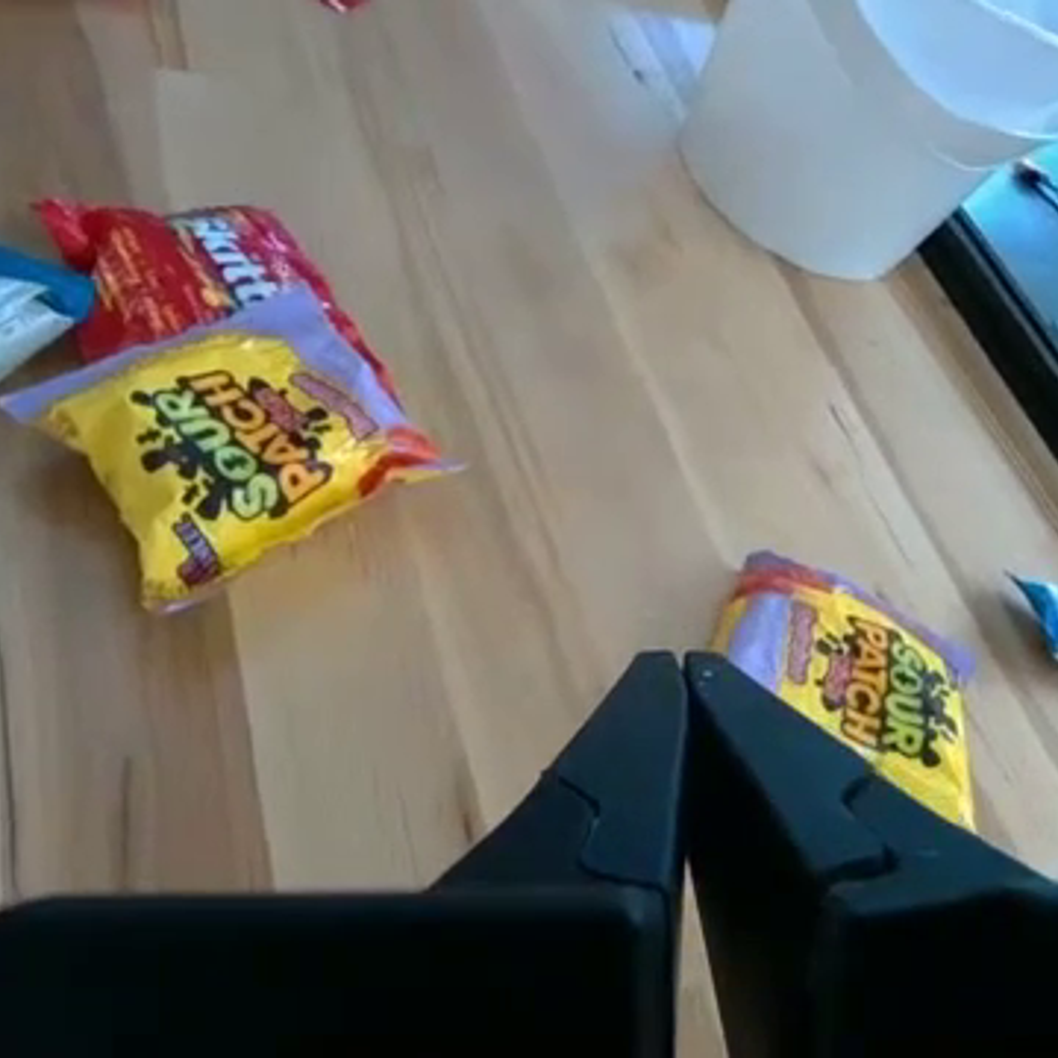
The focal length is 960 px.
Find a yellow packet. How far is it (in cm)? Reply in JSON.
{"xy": [853, 683], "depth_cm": 24.3}
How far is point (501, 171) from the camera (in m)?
0.341
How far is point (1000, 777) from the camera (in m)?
0.271
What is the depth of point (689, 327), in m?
0.333
